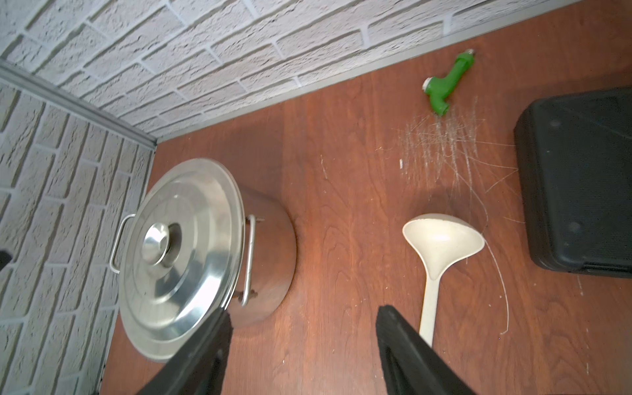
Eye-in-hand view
Question: Is the lid at 181,265 found on the right side of the jaws from the camera's view? Write 1 for yes and 0 for no.
Answer: 0

Question: What side-to-side motion aligns the claw with the cream ladle? In inches, please. Use signs: + is left.
Answer: -7.1

Question: What is the depth value of the cream ladle? In inches, please.
Answer: 11.5

Question: How far should the end effector advance along its axis to be level with the lid at 181,265? In inches, please.
Answer: 6.5

